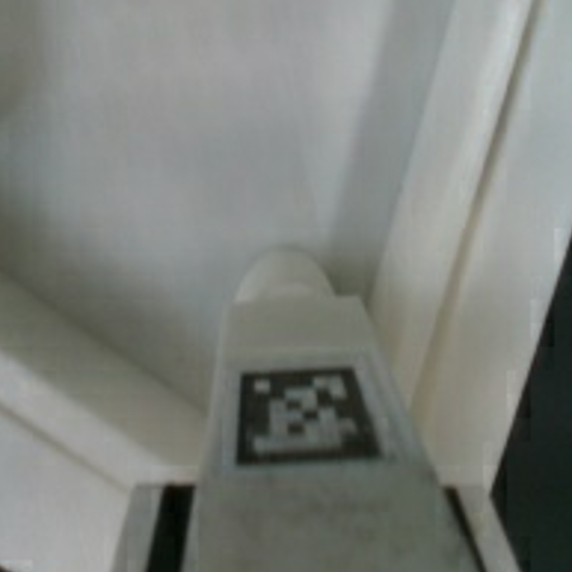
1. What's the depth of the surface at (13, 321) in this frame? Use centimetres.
11.6 cm
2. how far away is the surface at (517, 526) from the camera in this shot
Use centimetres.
15.1 cm
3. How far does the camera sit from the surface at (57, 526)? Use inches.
4.3 in
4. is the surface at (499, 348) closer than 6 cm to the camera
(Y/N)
N
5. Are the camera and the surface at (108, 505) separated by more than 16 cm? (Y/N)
N
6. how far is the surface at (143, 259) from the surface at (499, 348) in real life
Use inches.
3.6 in
